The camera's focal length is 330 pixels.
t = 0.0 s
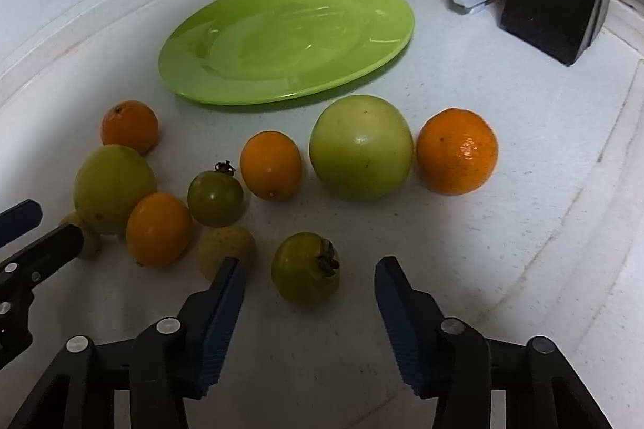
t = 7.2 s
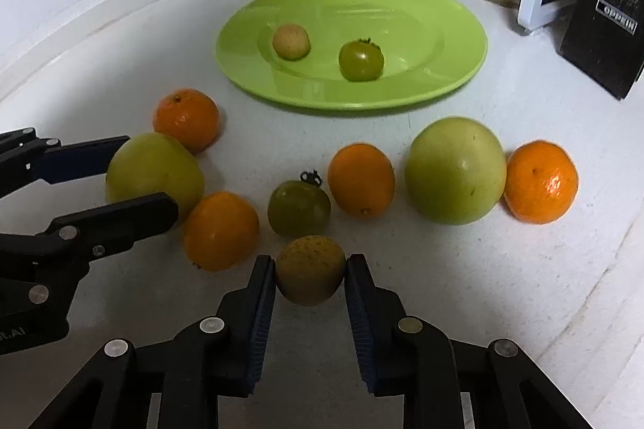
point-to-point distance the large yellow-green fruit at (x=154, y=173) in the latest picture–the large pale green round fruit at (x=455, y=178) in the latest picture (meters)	0.127
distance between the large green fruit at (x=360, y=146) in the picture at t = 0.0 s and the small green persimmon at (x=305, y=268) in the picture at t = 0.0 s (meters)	0.055
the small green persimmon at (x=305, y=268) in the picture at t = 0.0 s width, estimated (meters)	0.027
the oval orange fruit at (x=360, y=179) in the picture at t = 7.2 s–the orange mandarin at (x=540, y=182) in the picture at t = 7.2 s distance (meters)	0.085
